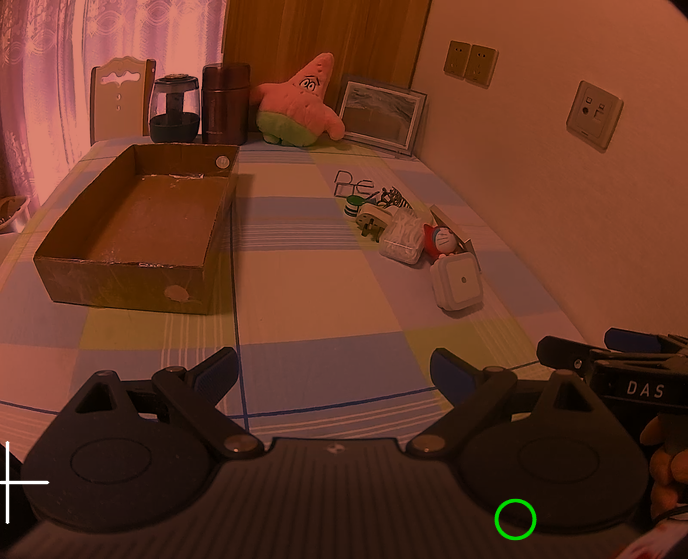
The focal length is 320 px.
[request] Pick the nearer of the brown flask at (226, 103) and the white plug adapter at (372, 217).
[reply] The white plug adapter.
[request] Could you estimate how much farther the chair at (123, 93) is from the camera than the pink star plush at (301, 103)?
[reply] 35.3 cm.
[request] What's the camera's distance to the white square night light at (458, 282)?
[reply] 36.3 cm.
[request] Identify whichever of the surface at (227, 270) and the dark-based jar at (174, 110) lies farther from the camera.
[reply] The dark-based jar at (174, 110).
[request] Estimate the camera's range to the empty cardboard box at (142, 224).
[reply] 40.7 cm.
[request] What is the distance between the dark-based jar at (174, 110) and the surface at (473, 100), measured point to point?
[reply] 65.7 cm.
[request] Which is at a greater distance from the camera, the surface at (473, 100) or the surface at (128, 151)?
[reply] The surface at (473, 100).
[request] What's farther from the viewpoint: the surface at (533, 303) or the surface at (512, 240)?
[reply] The surface at (512, 240).
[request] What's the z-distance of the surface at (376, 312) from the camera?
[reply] 35.9 cm.
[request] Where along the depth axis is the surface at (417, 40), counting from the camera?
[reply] 68.4 cm.
